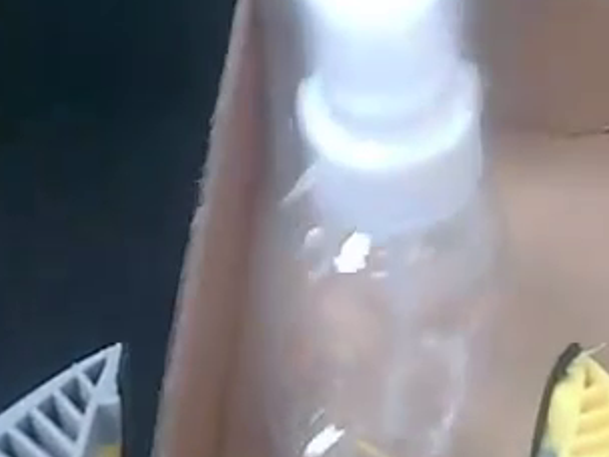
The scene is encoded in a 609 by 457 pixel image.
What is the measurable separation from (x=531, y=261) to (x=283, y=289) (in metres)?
0.067

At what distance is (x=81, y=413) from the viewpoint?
0.374 feet

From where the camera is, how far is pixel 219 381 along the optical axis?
0.221 meters

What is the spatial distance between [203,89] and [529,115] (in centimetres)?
10.2

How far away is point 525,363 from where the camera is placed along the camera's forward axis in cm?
23.2

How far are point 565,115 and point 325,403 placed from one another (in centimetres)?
11.3

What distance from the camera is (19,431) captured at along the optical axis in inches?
4.12

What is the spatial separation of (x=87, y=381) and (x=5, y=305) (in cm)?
14.0

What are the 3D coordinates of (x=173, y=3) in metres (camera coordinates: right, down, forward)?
(-0.047, -0.080, 0.322)

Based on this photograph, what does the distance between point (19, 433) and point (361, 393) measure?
131 millimetres

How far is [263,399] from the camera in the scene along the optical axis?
229 millimetres

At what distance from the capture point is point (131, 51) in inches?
12.12

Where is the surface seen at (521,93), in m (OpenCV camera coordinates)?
(0.061, -0.038, 0.265)

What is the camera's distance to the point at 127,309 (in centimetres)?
24.3

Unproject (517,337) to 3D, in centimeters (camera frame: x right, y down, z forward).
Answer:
(5.4, 2.8, 23.7)

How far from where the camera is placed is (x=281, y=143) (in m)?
0.269

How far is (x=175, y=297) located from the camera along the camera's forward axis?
0.246 meters

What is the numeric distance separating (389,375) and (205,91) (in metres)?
0.118
